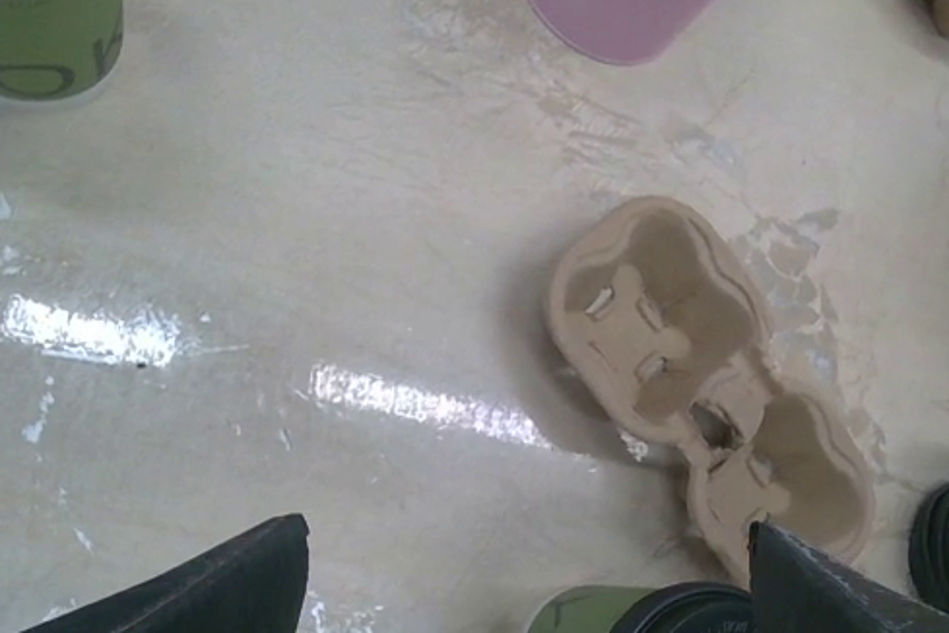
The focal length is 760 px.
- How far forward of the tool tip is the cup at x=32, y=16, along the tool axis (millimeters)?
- Something like 164 millimeters.
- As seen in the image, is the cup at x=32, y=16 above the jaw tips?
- Yes.
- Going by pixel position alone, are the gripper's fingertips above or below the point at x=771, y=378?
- The gripper's fingertips appear below the point at x=771, y=378 in the picture.
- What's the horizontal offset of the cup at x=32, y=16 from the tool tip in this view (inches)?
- From here, 6.1 inches left.
